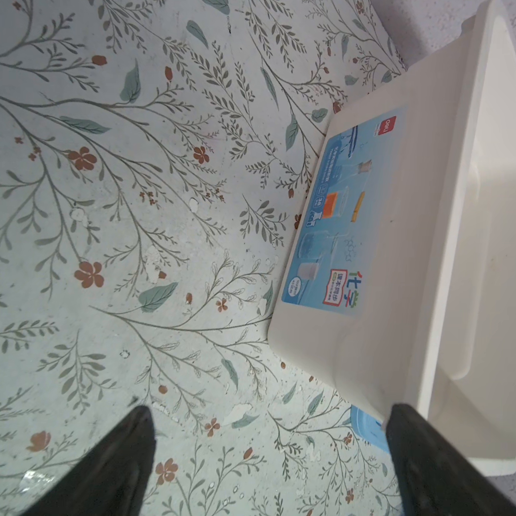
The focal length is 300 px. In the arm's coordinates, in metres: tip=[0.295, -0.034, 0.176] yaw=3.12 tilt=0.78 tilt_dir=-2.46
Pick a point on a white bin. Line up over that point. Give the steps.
White bin: pixel (475, 219)
Spot straight below the gripper: (135, 323)
Error right in the picture: about 0.371 m
Error up in the picture: about 0.091 m
Picture right, in the arm's axes = (cos(yaw), sin(yaw)) = (cos(3.12), sin(3.12)) = (-1.000, 0.022)
Picture up, in the arm's axes = (-sin(yaw), cos(yaw)) = (-0.022, -1.000)
Move = error right * picture right + error up * picture up = 0.371 * (-1.000, 0.022) + 0.091 * (-0.022, -1.000) = (-0.373, -0.083) m
Goal = tip + move = (0.295, -0.034) + (-0.373, -0.083) = (-0.078, -0.117) m
Length of the move = sqrt((-0.373)^2 + (-0.083)^2) = 0.382 m
Lined up to begin with (within 0.02 m)? 0.382 >= 0.02, so no
